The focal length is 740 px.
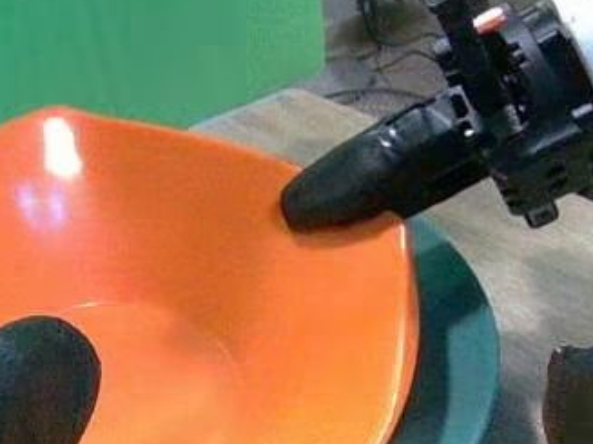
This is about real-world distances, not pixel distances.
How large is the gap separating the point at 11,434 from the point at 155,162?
24.2 centimetres

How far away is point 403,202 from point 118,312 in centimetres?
12.2

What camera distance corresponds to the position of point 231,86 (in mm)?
525

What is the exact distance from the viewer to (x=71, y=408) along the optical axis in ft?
0.296

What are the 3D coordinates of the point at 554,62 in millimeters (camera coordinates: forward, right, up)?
(233, 77, 47)

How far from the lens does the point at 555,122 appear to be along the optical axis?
9.02 inches

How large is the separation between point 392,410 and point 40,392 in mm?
141

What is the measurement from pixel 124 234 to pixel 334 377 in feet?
0.393

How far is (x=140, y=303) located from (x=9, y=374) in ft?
0.740

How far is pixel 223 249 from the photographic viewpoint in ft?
0.979

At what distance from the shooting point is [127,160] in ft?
1.008

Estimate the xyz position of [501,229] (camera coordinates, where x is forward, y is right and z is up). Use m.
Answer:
(0.382, 0.104, -0.005)

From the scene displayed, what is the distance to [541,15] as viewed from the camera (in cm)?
24.1

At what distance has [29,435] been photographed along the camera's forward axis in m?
0.076

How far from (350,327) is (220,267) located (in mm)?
73

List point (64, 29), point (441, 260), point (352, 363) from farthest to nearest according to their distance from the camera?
point (64, 29), point (441, 260), point (352, 363)

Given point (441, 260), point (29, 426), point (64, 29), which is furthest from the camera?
point (64, 29)

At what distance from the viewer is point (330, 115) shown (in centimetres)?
51.8

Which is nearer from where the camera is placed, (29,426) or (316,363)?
(29,426)

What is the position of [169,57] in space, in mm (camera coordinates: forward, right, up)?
(484, -82, 105)

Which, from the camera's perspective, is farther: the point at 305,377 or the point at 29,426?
the point at 305,377

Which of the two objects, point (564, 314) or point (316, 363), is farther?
point (564, 314)

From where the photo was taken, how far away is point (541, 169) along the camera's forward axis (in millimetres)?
236
